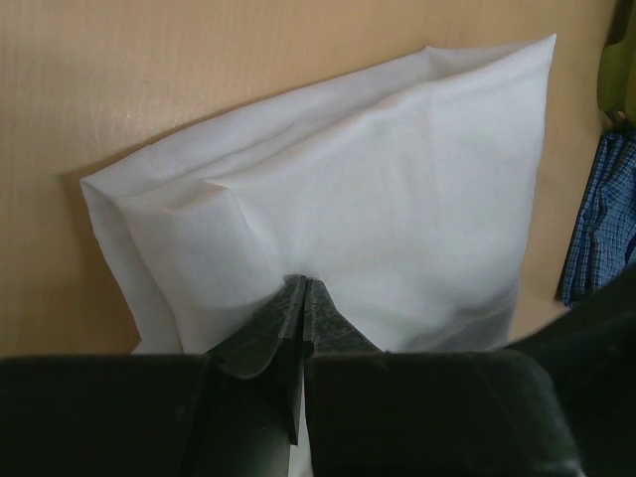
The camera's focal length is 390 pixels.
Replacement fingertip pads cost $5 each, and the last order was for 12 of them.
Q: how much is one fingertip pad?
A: $5
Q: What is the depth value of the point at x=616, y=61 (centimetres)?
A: That's 35.7cm.
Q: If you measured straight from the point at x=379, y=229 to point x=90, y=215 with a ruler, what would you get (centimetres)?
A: Best guess: 9.9cm.
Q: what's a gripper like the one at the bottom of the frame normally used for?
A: It's used for grasping and moving objects.
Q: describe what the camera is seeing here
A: A dark gripper is over a rumpled white cloth on a light wood-look surface, with some dark blue checked fabric and a yellow-green object at the right edge.
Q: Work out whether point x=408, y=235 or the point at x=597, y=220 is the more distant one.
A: The point at x=597, y=220 is the more distant one.
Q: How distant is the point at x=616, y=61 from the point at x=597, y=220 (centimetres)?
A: About 16.7cm.
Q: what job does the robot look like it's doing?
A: Handling cloth, possibly folding it
